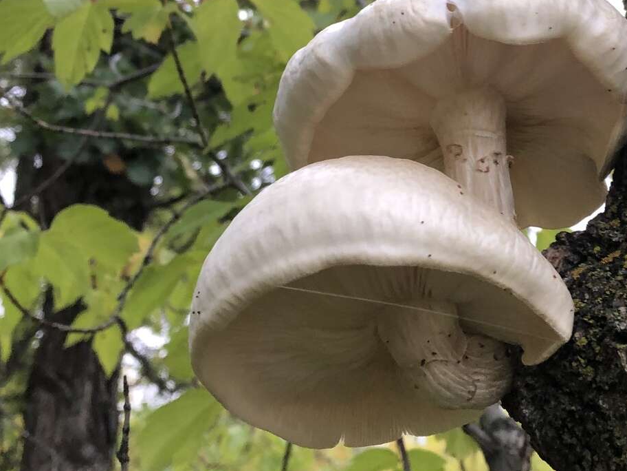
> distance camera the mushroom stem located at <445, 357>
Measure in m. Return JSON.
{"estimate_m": 0.402}
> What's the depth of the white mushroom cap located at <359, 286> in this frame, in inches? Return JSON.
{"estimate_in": 16.2}
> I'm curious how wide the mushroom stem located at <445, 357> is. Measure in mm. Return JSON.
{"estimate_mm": 25}
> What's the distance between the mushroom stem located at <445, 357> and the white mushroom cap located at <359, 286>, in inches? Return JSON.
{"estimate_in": 1.5}
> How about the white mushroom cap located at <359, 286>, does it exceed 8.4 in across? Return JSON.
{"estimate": false}
